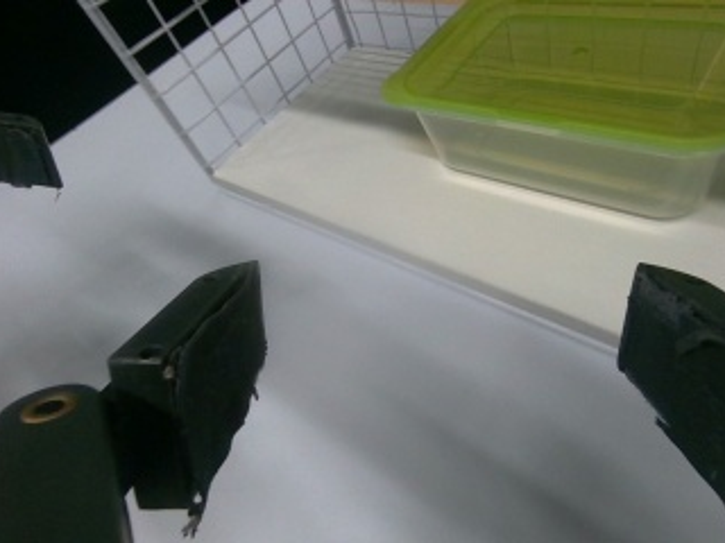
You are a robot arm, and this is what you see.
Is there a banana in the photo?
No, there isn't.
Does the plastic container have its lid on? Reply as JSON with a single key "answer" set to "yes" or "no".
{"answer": "yes"}
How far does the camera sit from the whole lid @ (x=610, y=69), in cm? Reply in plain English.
It's about 25.3 cm away.
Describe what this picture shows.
A clear plastic container with a green lid sits on a white board beside a white wire grid, with dark gripper fingers in the foreground above a pale surface.
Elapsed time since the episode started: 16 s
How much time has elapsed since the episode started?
16 seconds have elapsed since the episode started.
